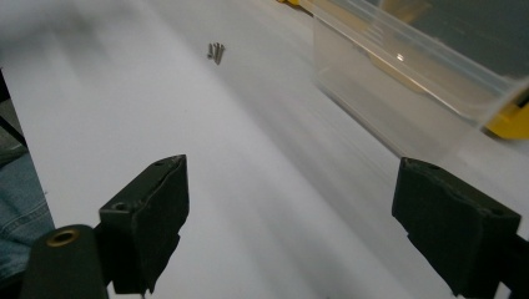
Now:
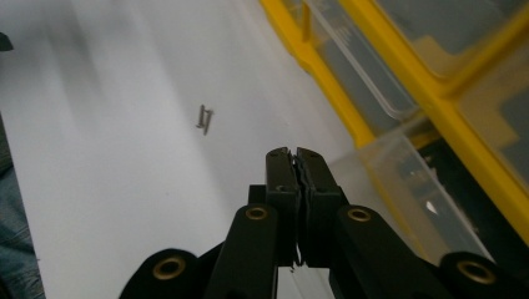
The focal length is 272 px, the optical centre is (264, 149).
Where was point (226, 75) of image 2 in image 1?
[229, 24]
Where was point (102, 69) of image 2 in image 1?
[108, 41]
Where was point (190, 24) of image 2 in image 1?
[189, 0]
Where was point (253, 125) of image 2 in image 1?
[262, 51]
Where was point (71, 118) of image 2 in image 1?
[78, 80]
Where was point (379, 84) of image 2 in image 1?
out of view
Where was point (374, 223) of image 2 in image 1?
on the gripper
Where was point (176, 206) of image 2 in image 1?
[198, 122]
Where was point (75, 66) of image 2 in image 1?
[80, 44]
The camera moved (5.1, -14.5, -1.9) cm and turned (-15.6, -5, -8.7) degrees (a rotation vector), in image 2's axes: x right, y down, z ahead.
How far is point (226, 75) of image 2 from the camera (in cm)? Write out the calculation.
Same point in image 1: (229, 24)
Lens distortion: small
Without the rotation = (229, 24) rotated by (15.6, 5, 8.7) degrees = (278, -83)
Parallax in y = -83 - 75 = -158 px
Pixels from centre = -83 - 149 = -232 px
Depth = (focal length · move down - pixels from centre · move ahead) / parallax = (272 · (-14.5) - (-232) · (-1.9)) / (-158) = (-3944 - 440.8) / (-158) = -4384.8 / (-158) = 27.8 cm
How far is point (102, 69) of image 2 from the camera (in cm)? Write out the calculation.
Same point in image 1: (108, 41)
Lens distortion: small
Without the rotation = (108, 41) rotated by (15.6, 5, 8.7) degrees = (140, -75)
Parallax in y = -75 - 69 = -144 px
Pixels from centre = -75 - 149 = -224 px
Depth = (focal length · move down - pixels from centre · move ahead) / parallax = (272 · (-14.5) - (-224) · (-1.9)) / (-144) = (-3944 - 425.6) / (-144) = -4369.6 / (-144) = 30.3 cm
